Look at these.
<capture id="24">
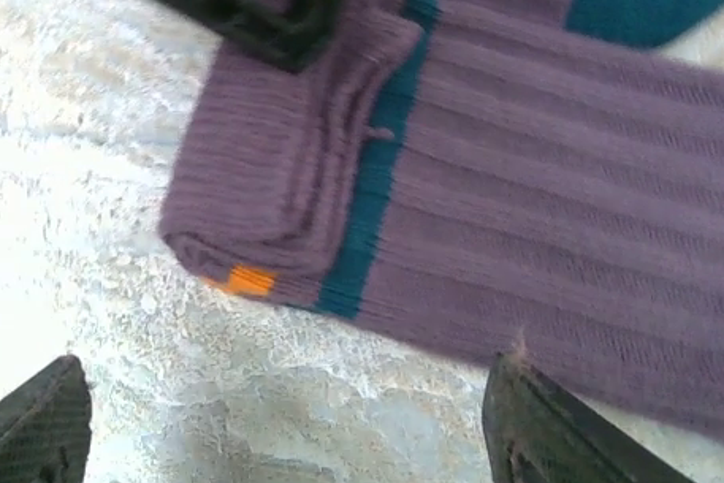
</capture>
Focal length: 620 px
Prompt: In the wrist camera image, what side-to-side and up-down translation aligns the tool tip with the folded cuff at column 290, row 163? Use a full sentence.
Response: Along its own axes, the gripper should go toward the folded cuff at column 290, row 163 by 0.1 centimeters right and 1.4 centimeters up.

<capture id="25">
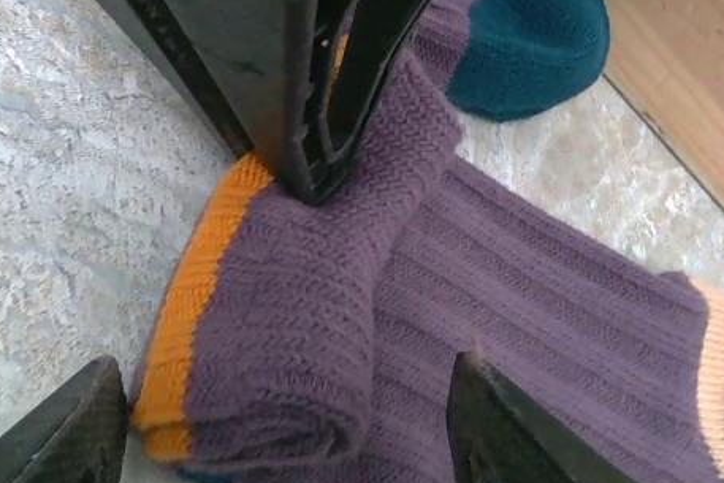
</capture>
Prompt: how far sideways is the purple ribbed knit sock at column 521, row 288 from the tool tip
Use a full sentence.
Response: Relative to the jaws, the side-to-side position of the purple ribbed knit sock at column 521, row 288 is 5.5 centimeters right.

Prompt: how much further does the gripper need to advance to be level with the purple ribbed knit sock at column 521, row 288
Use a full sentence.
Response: Moving straight along its axis, the tool tip reaches the level of the purple ribbed knit sock at column 521, row 288 after 4.8 centimeters.

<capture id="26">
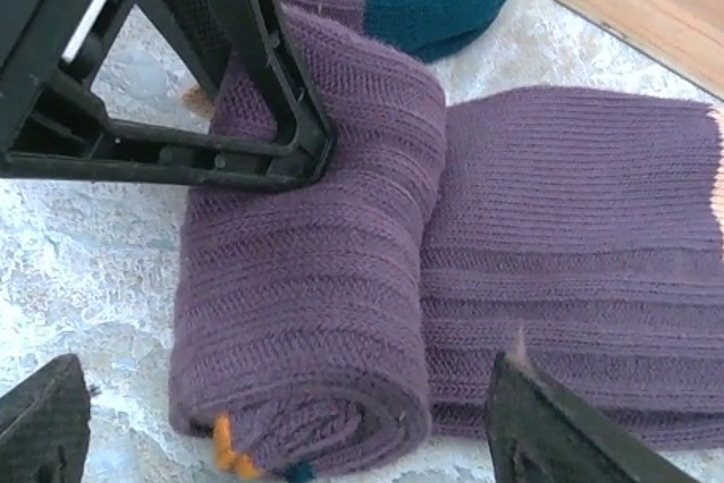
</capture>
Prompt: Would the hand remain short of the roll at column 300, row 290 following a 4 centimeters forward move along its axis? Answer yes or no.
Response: No.

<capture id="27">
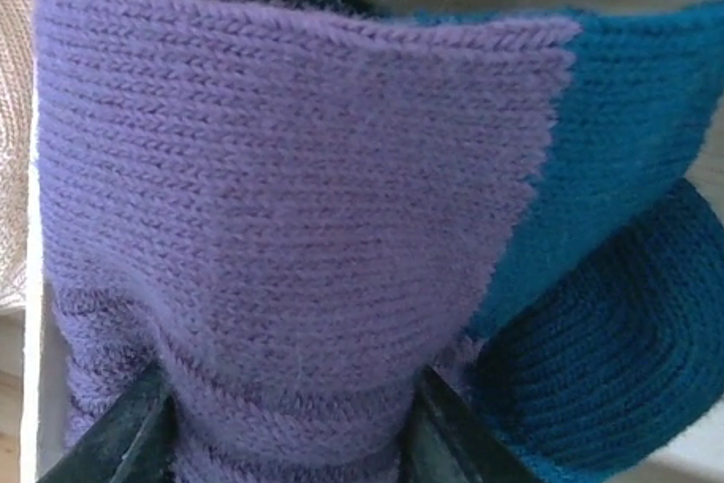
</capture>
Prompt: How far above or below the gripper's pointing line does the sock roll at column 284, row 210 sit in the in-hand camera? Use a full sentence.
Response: The gripper's vertical error to the sock roll at column 284, row 210, expressed in its own frame, is 4.3 centimeters up.

